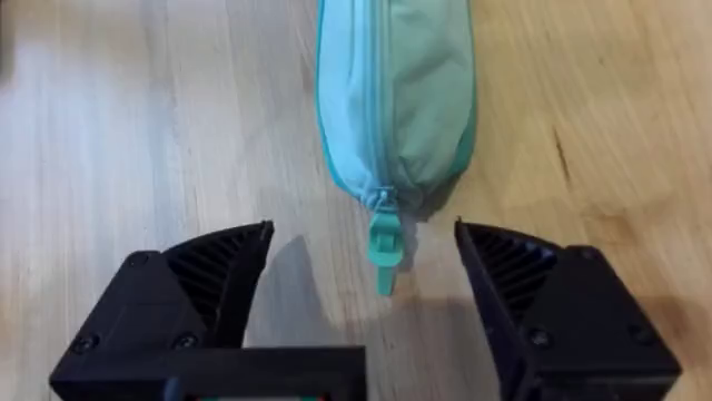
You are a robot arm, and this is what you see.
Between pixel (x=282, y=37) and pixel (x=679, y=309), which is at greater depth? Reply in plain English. I think pixel (x=282, y=37).
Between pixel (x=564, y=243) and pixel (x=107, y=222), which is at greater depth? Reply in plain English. I think pixel (x=107, y=222).
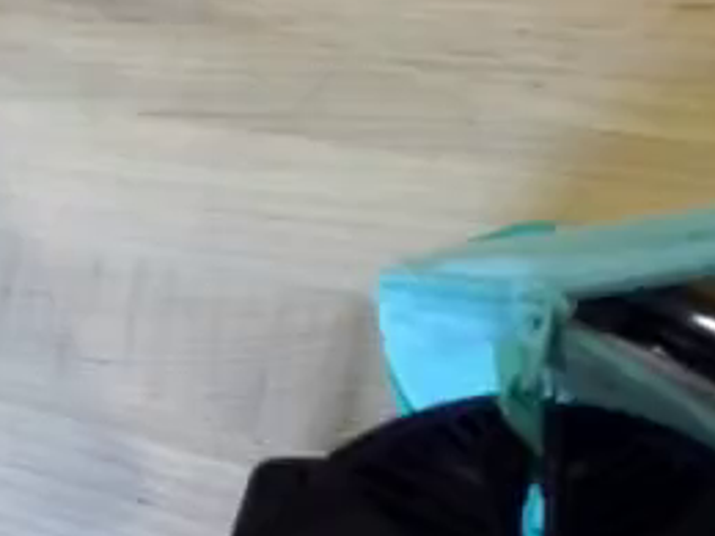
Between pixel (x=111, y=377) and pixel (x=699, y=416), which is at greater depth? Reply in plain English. I think pixel (x=111, y=377).
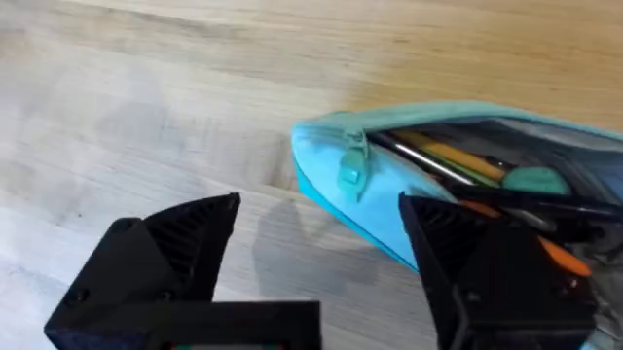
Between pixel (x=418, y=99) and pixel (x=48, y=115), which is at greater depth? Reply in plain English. I think pixel (x=48, y=115).
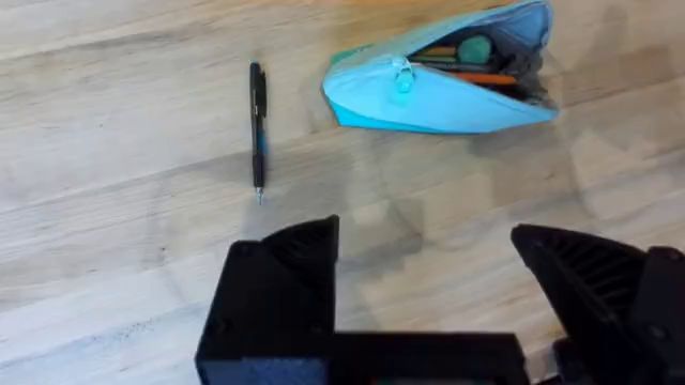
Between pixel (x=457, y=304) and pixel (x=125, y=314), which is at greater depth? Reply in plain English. I think pixel (x=457, y=304).
